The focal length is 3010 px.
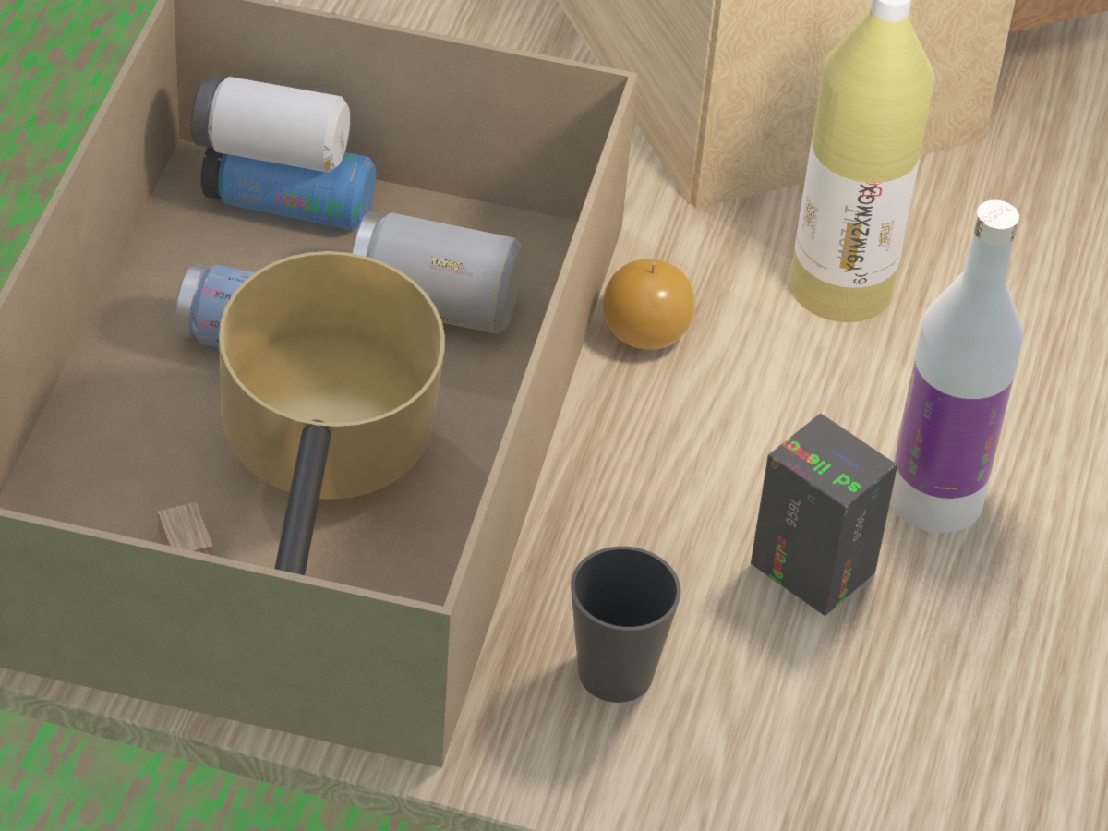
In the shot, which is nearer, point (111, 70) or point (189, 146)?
point (189, 146)

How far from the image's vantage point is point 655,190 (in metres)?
2.61

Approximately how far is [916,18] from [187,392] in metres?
0.69

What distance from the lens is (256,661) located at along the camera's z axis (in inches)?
83.65

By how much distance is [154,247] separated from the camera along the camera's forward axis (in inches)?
99.05

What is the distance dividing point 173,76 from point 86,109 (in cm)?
149.2

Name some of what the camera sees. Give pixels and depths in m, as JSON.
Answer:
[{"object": "block", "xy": [185, 528], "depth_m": 2.271}, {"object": "box", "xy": [823, 513], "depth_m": 2.215}]

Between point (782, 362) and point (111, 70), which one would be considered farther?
point (111, 70)

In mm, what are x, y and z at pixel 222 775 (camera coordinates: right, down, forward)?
(-360, 390, 3258)

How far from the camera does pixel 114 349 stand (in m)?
2.43

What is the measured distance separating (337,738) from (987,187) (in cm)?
83.4

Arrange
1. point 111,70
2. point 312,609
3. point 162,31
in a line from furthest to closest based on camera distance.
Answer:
point 111,70
point 162,31
point 312,609

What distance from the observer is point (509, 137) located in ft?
8.28

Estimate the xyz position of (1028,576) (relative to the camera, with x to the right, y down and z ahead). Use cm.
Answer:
(36.6, 12.4, 232.2)

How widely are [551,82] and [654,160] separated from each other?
19.5 cm

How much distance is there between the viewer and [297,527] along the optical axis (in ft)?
7.00

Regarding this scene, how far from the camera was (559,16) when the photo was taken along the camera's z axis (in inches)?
108.95

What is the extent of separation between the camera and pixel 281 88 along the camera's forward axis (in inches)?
97.46
